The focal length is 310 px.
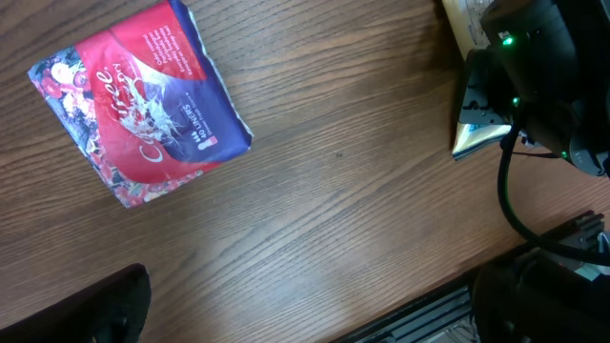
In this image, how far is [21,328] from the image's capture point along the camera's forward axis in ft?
0.198

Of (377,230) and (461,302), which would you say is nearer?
(377,230)

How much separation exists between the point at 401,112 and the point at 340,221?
14.7cm

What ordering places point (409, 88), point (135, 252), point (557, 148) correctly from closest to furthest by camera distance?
point (557, 148), point (135, 252), point (409, 88)

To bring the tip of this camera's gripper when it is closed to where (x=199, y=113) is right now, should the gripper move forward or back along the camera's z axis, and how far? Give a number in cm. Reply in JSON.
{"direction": "forward", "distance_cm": 15.4}

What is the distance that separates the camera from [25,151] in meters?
0.273

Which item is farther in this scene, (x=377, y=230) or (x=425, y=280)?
(x=425, y=280)

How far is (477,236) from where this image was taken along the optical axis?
0.439 meters

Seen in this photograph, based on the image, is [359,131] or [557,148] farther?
[359,131]

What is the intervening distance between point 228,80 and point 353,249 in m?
0.246

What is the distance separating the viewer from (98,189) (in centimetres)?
29.6

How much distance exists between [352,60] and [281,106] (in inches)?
3.53

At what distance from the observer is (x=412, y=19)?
333 mm

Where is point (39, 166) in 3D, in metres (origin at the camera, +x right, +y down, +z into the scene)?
(-0.243, -0.006, 0.279)

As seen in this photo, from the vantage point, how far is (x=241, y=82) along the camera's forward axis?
305mm

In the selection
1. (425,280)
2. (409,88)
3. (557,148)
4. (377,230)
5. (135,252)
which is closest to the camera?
(557,148)

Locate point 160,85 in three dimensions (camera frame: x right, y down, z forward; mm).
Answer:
(-111, -66, 234)

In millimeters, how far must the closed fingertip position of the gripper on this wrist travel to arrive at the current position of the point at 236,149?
189

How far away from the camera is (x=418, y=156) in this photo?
14.95 inches

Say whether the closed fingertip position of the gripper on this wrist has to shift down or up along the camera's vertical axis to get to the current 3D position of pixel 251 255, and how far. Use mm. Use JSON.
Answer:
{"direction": "down", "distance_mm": 62}

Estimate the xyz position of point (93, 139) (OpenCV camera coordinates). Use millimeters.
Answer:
(-163, -25, 236)

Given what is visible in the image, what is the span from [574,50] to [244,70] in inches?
9.80

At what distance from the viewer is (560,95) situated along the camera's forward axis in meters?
0.176

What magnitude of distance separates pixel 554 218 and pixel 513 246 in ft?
0.260

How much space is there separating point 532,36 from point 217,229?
12.18 inches

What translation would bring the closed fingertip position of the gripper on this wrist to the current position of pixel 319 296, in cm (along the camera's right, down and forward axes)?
(1.9, 12.6, 30.1)

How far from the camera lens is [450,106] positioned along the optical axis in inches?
14.67
